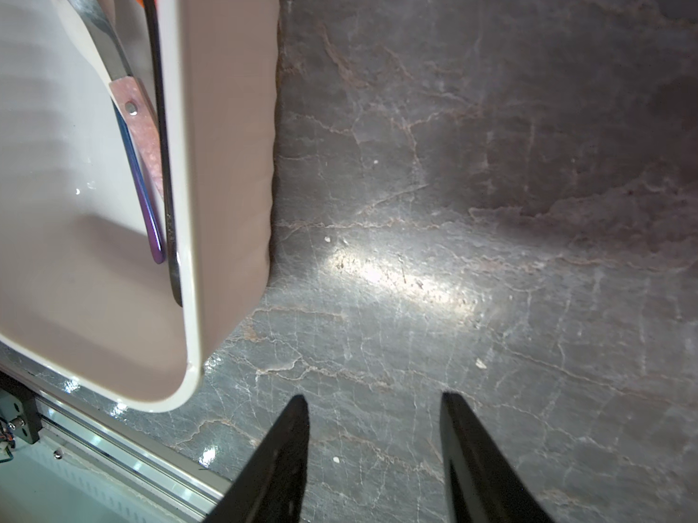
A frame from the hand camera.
(1) Calculate the tool-frame translation, excluding approach, that aligns the gripper with the box at 220,153. Use a full sentence.
Solution: The end effector points straight at the box at 220,153 after shifting 5.2 centimetres to the left and 6.4 centimetres up.
(2) The box at 220,153: still ahead of the fingertips after they advance 8 centimetres in the direction they face? Return a boolean.
Solution: false
